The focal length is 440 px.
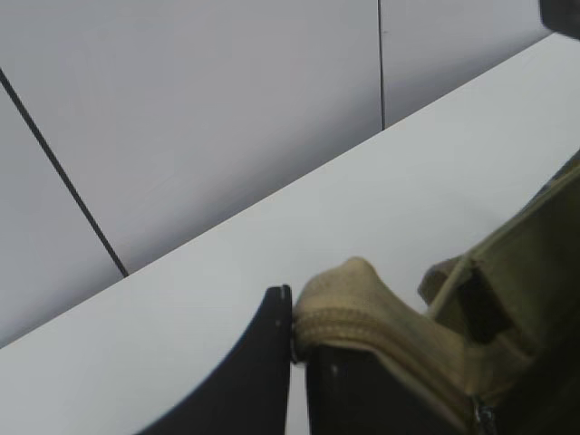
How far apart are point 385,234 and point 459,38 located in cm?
32.9

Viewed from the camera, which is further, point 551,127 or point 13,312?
point 551,127

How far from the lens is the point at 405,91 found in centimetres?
59.0

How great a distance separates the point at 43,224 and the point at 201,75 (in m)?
0.199

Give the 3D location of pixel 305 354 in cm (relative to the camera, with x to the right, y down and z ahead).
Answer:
(0.3, 3.1, 9.1)

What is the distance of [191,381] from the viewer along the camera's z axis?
13.45 inches

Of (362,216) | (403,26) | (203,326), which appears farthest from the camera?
(403,26)

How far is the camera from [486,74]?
23.93 inches

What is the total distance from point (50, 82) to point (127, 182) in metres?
0.114

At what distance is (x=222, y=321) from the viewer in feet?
1.240

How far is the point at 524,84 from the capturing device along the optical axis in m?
0.577

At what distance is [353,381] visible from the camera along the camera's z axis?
7.5 centimetres

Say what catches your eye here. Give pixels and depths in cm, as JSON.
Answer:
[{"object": "zipper tape", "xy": [349, 319], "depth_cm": 9.4}]

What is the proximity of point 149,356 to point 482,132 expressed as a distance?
0.422 m

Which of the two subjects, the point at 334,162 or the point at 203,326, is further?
the point at 334,162

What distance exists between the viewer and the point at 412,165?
1.615ft

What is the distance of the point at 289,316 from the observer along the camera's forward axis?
98mm

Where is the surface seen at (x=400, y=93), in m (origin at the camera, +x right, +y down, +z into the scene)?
(0.141, -0.146, 0.587)
